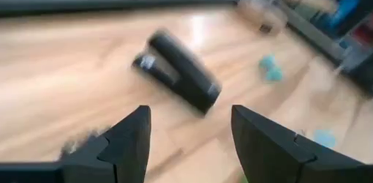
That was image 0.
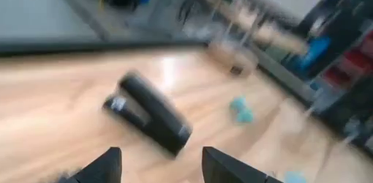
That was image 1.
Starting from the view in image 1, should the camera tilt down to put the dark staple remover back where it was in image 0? Yes
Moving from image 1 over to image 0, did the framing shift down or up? Down
